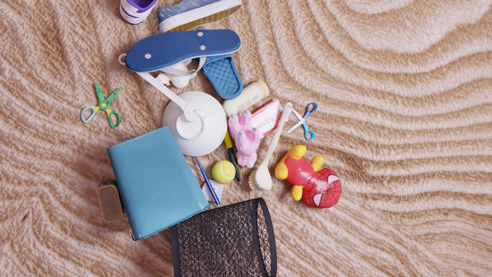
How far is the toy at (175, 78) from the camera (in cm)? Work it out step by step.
Edges: (156, 77), (191, 61)
Actual size across the line of sight ≈ 10.3 cm
Apparent size = √((191 − 156)² + (77 − 61)²) = 38 px
Focal length ≈ 350 px
Depth = focal length × actual size ÷ apparent size = 350 × 10.3 ÷ 38 = 94.9 cm
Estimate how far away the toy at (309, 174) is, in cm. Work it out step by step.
Edges: (287, 151), (332, 206)
Actual size across the line of sight ≈ 20.8 cm
Apparent size = √((332 − 287)² + (206 − 151)²) = 71 px
Depth = focal length × actual size ÷ apparent size = 350 × 20.8 ÷ 71 = 102.5 cm
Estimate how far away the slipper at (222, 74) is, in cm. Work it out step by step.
Edges: (213, 56), (230, 99)
Actual size across the line of sight ≈ 12.6 cm
Apparent size = √((230 − 213)² + (99 − 56)²) = 46 px
Depth = focal length × actual size ÷ apparent size = 350 × 12.6 ÷ 46 = 95.9 cm
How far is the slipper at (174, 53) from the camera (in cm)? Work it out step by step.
Edges: (125, 62), (238, 35)
Actual size across the line of sight ≈ 29.9 cm
Apparent size = √((238 − 125)² + (62 − 35)²) = 116 px
Depth = focal length × actual size ÷ apparent size = 350 × 29.9 ÷ 116 = 90.2 cm
